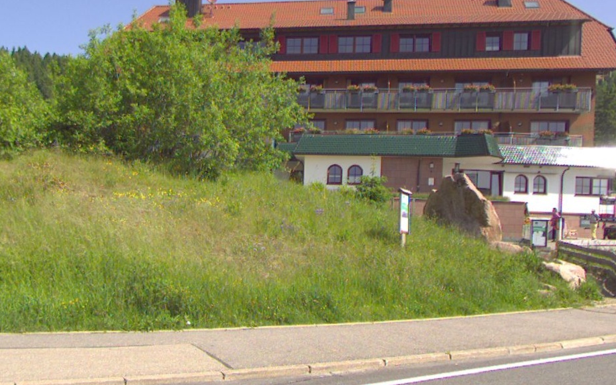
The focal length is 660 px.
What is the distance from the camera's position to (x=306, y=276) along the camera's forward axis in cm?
1173

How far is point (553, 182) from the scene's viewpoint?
4791 cm

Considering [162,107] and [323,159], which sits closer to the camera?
[162,107]

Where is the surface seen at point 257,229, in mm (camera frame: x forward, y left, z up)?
(14168, 1094, -751)

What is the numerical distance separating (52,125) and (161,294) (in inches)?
480

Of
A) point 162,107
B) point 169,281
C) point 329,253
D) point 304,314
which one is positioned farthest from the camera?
point 162,107

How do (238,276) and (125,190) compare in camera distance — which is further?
(125,190)

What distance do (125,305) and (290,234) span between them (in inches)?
241

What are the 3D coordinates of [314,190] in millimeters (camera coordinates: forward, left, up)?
(18776, -128, 40)

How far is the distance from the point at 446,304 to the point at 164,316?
4965 millimetres

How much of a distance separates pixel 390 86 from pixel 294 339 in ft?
142

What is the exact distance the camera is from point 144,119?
19892 mm

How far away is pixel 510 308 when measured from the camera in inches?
468

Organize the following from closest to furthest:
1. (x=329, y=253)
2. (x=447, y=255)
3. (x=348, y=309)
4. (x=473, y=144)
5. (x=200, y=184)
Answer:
(x=348, y=309)
(x=329, y=253)
(x=447, y=255)
(x=200, y=184)
(x=473, y=144)

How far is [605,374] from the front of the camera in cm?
752

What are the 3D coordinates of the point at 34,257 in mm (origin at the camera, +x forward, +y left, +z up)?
(9428, 4112, -943)

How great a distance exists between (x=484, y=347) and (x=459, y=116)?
42.7 meters

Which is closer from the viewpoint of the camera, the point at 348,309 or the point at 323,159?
the point at 348,309

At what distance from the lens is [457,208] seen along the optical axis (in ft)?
68.9

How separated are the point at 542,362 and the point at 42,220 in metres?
8.58

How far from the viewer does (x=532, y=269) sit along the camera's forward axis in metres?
15.0

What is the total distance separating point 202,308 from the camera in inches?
353

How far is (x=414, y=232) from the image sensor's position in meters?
17.0
